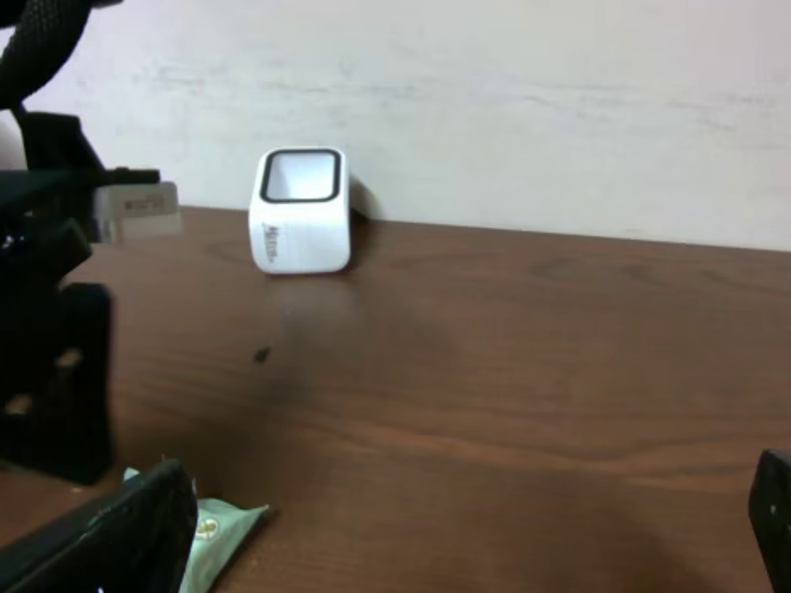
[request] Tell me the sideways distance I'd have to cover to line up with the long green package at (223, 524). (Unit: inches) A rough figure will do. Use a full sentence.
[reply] The off-center distance of the long green package at (223, 524) from the gripper centerline is 4 inches to the left.
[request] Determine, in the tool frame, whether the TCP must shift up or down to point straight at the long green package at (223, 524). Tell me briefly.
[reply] It's down in the gripper's frame.
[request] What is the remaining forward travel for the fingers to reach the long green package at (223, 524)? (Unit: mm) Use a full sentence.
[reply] Depth-wise, along the approach, the long green package at (223, 524) lies in front of the fingers by 120 millimeters.
